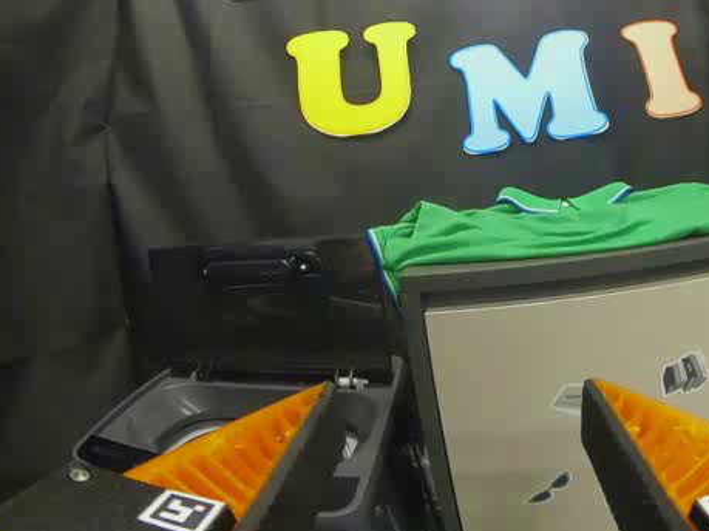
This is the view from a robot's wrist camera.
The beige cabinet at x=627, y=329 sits 35.2 cm from the camera.
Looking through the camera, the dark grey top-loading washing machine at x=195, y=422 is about 69.8 cm away.
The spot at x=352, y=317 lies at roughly 67.1 cm from the camera.
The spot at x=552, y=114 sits 105.1 cm from the camera.
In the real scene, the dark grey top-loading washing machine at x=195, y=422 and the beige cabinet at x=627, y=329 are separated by 60.5 cm, point to point.
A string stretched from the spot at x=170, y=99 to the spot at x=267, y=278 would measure 73.0 cm.
